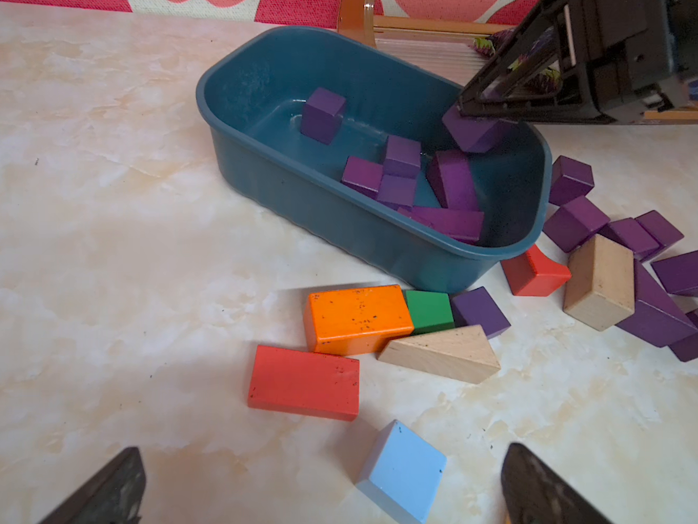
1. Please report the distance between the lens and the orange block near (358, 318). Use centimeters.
It's about 20.3 cm away.
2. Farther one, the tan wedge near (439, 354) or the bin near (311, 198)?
It's the bin.
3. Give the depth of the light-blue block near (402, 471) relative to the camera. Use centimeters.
The camera is 16.4 cm from the light-blue block near (402, 471).
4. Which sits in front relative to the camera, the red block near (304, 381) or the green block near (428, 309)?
The red block is closer to the camera.
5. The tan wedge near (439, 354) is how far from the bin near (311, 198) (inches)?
roughly 4.6 in
